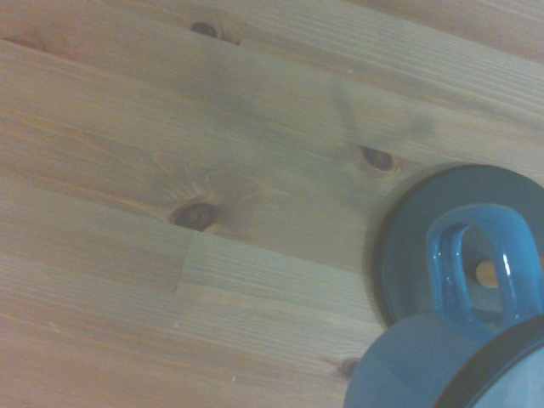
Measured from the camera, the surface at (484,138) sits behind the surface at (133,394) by 56 mm.
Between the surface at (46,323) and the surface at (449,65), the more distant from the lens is the surface at (449,65).
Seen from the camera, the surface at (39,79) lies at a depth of 359 mm.
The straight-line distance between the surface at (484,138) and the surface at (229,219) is 205 mm.
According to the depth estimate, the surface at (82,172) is 354 mm from the camera.
